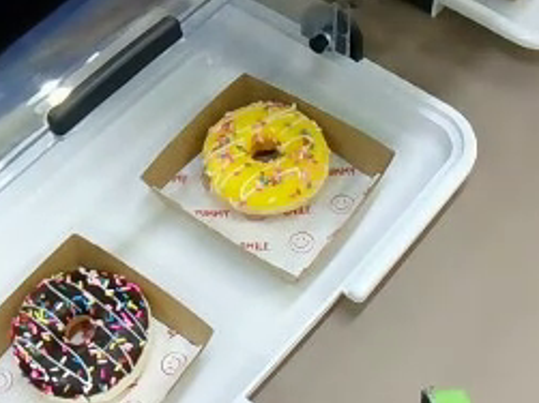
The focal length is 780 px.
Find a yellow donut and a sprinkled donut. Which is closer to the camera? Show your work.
Yellow donut: pixel (267, 155), depth: about 57.8 cm
Sprinkled donut: pixel (80, 326), depth: about 49.8 cm
Comparison: 49.8 < 57.8
Answer: sprinkled donut
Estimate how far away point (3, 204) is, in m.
0.604
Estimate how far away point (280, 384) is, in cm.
50.4
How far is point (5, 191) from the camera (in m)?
0.611
